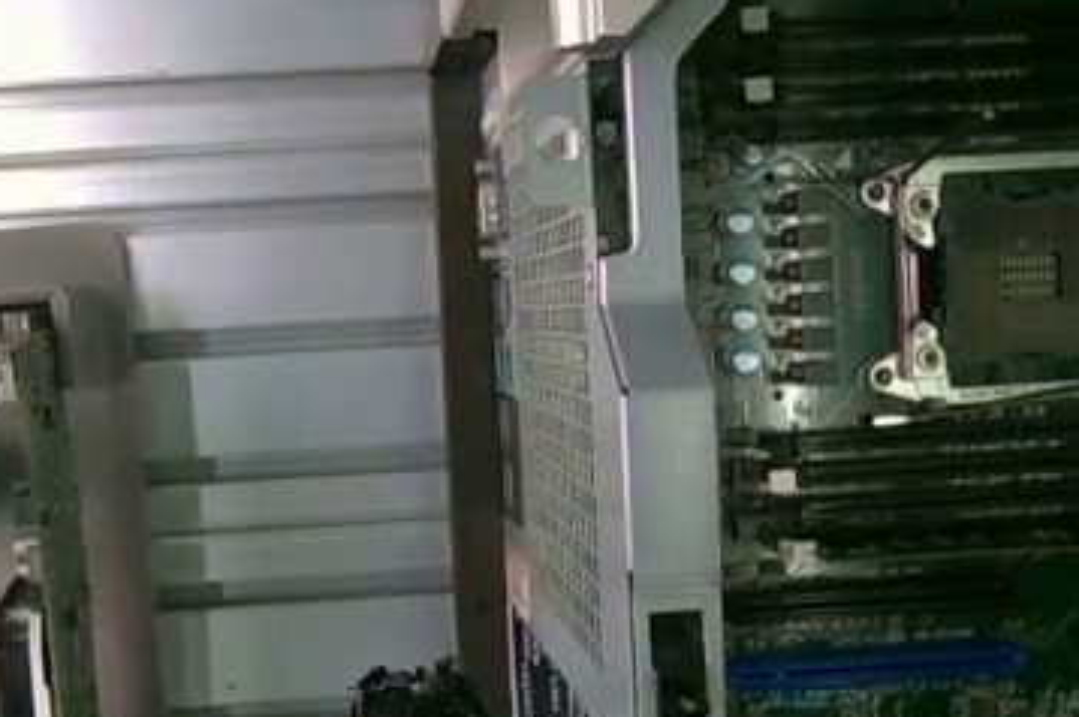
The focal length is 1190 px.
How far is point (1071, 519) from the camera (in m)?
0.362
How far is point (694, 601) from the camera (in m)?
0.210
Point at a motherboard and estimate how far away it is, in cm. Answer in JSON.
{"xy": [1008, 224], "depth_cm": 35.8}
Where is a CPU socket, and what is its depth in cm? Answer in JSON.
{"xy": [1041, 278], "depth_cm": 35.9}
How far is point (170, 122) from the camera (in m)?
0.371
